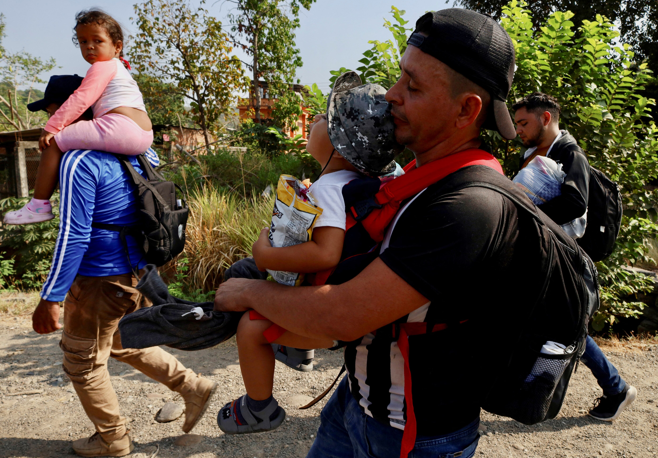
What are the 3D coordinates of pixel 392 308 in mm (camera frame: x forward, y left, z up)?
(1030, -153, -192)

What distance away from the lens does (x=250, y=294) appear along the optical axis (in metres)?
1.37

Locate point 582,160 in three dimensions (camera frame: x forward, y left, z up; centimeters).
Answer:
(303, -180, 48)

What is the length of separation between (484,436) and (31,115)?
31.2m

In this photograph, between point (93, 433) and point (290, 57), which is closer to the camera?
point (93, 433)

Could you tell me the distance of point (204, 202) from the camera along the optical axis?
5837 mm

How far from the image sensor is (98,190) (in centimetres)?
243

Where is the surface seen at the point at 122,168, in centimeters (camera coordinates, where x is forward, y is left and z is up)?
(254, 124, 36)

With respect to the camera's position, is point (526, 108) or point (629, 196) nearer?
point (526, 108)

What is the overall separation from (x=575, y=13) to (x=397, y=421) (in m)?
14.1

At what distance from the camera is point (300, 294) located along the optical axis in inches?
46.8

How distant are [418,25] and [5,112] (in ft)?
134

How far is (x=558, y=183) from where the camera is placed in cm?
283

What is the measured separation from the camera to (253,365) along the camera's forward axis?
1501 mm

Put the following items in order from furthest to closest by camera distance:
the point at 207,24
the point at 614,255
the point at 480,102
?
the point at 207,24 > the point at 614,255 > the point at 480,102

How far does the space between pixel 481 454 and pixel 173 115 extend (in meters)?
14.1

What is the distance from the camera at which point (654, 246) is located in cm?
728

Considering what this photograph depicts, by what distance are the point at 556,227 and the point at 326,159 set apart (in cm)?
78

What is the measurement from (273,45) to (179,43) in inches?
105

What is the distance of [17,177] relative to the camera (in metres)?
11.0

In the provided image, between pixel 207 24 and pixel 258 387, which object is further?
pixel 207 24

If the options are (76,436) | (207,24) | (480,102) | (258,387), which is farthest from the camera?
(207,24)

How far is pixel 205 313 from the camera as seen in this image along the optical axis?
1.44 m
